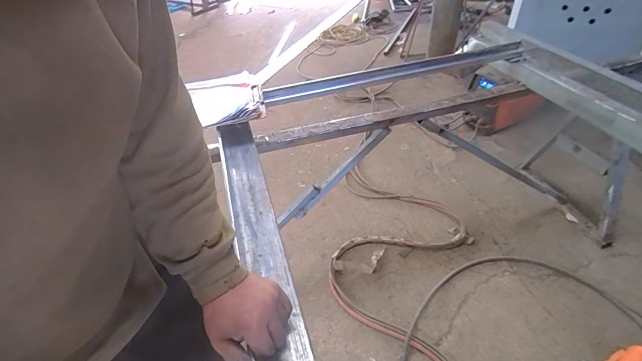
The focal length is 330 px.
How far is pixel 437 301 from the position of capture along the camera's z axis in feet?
4.271

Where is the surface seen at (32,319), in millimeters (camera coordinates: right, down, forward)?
(-206, 99, 238)

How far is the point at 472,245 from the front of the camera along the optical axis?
1.476 meters

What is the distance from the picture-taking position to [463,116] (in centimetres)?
208.4

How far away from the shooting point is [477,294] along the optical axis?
131.8 cm

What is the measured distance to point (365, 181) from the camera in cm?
180.9

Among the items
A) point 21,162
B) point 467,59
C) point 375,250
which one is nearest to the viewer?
point 21,162

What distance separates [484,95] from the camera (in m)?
1.056

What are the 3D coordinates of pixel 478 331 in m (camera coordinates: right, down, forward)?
(0.570, 0.545, 1.204)

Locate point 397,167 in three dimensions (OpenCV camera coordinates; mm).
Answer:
(441, -76, 1932)

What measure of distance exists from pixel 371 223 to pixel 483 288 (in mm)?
541

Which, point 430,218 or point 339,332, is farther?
point 430,218

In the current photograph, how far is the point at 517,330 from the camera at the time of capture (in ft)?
3.945

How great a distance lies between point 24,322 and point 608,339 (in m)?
1.587

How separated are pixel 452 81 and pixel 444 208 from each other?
125.6 centimetres

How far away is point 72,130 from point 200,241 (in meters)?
0.217

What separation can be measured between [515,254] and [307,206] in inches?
37.77

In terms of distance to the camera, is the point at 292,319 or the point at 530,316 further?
the point at 530,316

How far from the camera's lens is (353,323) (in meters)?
1.257

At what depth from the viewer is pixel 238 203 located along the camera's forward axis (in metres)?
0.661

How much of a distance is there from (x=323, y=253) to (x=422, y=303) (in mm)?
455

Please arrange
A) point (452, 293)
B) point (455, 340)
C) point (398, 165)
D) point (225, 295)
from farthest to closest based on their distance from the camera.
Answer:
point (398, 165), point (452, 293), point (455, 340), point (225, 295)

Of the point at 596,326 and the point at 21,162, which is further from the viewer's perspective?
the point at 596,326
